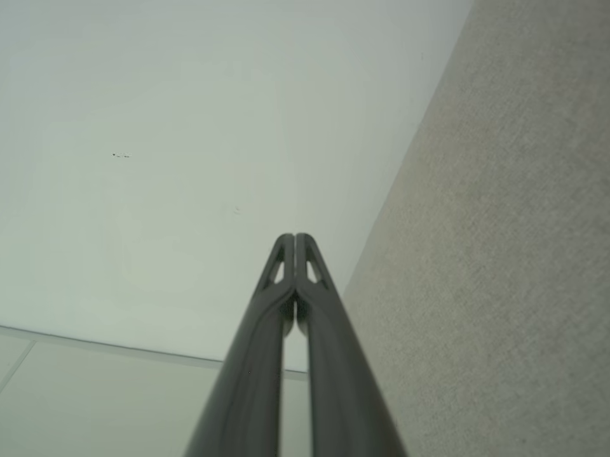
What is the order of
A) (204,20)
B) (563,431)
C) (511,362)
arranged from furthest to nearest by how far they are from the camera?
(204,20), (511,362), (563,431)

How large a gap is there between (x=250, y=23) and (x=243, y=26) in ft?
0.042

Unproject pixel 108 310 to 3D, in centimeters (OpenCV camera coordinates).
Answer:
(-51.8, 21.7, 79.4)

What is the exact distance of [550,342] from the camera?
15.2 centimetres

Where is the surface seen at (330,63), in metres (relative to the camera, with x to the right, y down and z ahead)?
(0.042, -0.281, 0.524)

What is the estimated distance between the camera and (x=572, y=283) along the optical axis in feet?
0.478

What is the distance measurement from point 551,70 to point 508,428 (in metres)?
0.199

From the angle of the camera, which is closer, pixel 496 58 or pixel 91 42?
pixel 496 58

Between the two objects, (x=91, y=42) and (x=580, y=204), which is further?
(x=91, y=42)

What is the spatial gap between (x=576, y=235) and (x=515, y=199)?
0.150 feet

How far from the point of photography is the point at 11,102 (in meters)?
0.534

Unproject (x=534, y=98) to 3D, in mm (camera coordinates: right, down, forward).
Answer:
(136, -77, 183)

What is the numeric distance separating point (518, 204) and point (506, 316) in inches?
2.59

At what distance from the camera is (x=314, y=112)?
1.871ft

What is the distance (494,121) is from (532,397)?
0.171 meters

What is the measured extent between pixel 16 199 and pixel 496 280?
0.865m

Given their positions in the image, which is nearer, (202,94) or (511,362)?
(511,362)

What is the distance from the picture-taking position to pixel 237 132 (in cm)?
58.8

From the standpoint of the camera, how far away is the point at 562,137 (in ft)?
0.530

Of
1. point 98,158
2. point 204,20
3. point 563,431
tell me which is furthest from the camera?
point 98,158

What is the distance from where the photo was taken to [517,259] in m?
0.179

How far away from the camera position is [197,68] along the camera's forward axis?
530 millimetres

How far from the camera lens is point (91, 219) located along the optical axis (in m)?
0.654
